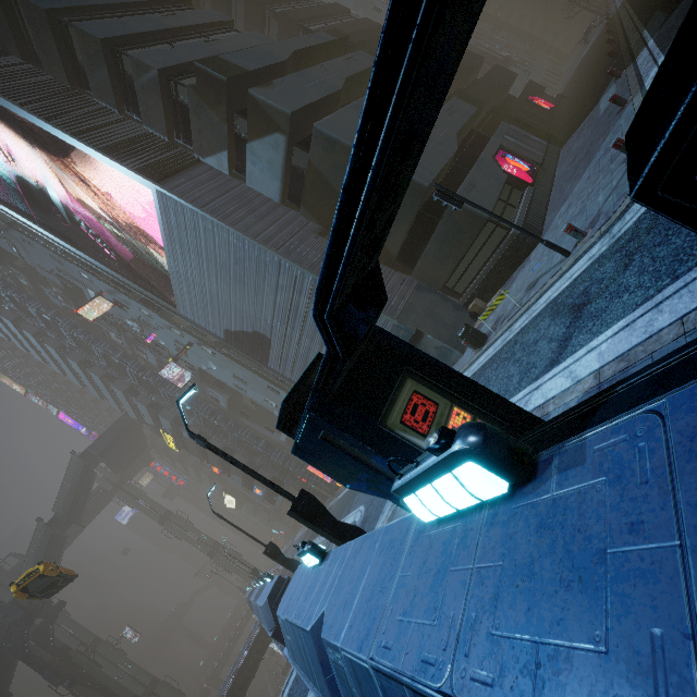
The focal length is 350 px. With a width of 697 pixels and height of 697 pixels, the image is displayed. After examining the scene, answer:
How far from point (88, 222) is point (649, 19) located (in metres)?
33.8

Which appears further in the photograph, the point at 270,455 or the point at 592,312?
the point at 270,455

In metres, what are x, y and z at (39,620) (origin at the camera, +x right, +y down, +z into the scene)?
(-39.04, 34.35, 44.06)

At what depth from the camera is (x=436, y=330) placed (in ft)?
47.4

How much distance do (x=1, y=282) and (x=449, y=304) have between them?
140 feet

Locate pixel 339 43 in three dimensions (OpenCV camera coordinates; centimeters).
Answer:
(-54, -1783, 2034)

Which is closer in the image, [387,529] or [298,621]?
[387,529]

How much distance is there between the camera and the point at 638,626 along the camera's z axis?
1039 mm

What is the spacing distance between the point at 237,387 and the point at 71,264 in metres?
16.4

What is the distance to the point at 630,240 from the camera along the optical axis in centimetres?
667

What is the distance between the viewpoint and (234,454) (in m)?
35.8

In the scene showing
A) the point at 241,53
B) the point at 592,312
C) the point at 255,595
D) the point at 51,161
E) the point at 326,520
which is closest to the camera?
the point at 592,312

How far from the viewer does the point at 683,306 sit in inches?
177

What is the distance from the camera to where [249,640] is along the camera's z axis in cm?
3175

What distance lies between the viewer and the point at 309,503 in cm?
818

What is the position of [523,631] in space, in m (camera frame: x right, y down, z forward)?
(0.71, 1.15, 1.42)

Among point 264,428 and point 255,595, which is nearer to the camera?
point 255,595

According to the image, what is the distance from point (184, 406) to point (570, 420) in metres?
39.5

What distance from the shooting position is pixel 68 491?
128 feet

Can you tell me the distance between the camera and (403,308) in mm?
14656

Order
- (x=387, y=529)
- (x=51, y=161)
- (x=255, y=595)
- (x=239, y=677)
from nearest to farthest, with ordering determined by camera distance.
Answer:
1. (x=387, y=529)
2. (x=255, y=595)
3. (x=51, y=161)
4. (x=239, y=677)

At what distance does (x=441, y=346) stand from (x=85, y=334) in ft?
113

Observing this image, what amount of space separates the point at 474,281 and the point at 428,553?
45.5 ft
